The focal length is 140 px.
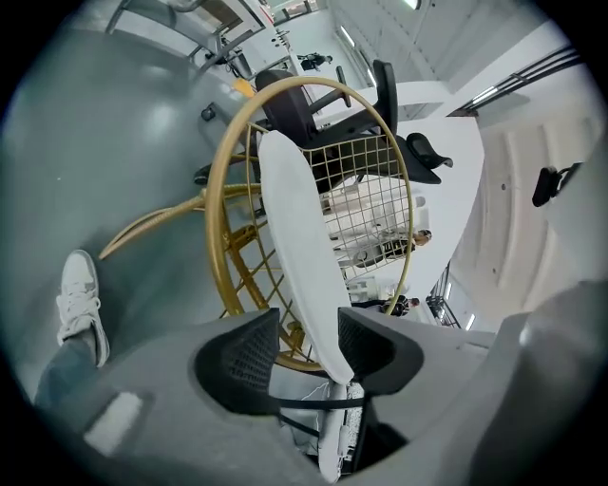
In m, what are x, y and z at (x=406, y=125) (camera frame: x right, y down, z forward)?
(1.768, -2.043, 1.802)

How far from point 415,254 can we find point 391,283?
837 millimetres

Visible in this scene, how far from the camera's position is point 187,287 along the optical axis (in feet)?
1.282

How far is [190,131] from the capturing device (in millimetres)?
431

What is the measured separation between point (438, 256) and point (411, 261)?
63.5cm

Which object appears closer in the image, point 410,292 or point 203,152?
point 203,152

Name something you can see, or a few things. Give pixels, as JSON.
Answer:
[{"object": "cushion", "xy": [294, 237]}]

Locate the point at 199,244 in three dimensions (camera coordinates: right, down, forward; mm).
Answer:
(-394, 10, 467)

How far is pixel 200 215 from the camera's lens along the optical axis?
0.483 m

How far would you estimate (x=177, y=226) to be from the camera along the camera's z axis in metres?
0.391

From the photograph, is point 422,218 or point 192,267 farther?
point 422,218

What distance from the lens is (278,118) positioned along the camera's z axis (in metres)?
0.347

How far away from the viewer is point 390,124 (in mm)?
282

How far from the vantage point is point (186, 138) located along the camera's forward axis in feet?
1.374

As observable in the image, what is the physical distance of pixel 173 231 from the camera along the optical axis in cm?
37.7

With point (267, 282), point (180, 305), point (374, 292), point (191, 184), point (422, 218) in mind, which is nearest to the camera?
point (180, 305)

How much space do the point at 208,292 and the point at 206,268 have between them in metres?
0.093

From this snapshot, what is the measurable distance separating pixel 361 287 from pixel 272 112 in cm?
323.6
